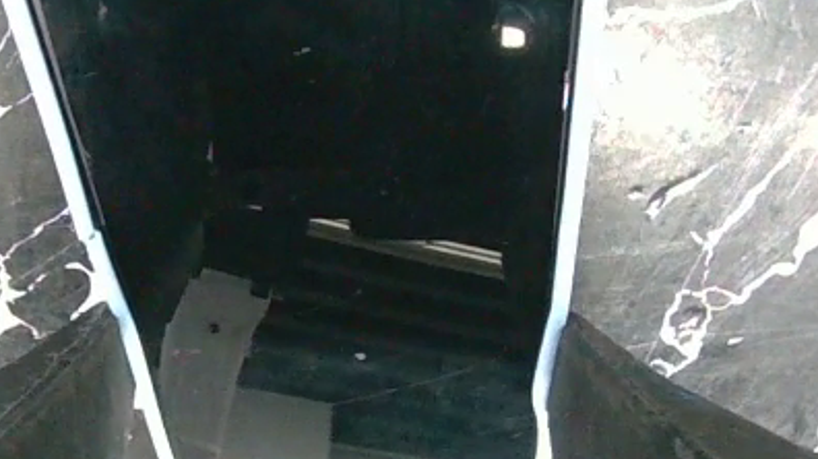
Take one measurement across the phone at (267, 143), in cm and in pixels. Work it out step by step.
Actual span ≈ 8.2 cm
Edge pixels: (53, 150), (585, 133)
Apparent span = sqrt((585 - 53)^2 + (150 - 133)^2) = 532 px
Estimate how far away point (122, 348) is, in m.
0.131
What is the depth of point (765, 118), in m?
0.123
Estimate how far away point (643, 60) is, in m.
0.118
